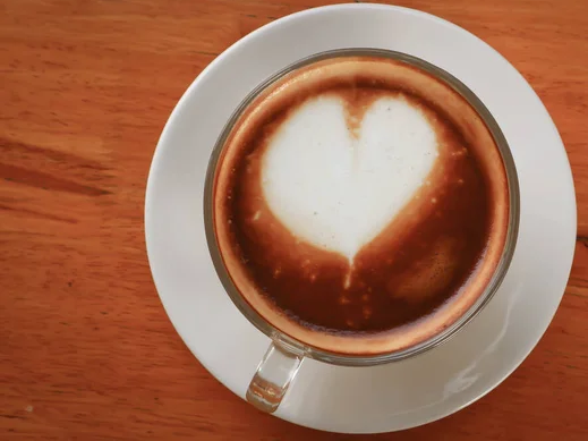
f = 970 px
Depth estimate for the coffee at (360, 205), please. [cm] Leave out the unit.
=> 30.5
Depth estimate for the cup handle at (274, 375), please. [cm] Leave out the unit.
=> 30.3
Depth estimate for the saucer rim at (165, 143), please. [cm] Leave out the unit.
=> 32.2
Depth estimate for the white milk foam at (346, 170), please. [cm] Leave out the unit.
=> 30.5
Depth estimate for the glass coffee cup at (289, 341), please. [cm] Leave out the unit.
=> 30.3
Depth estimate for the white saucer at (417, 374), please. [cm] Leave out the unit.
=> 32.3
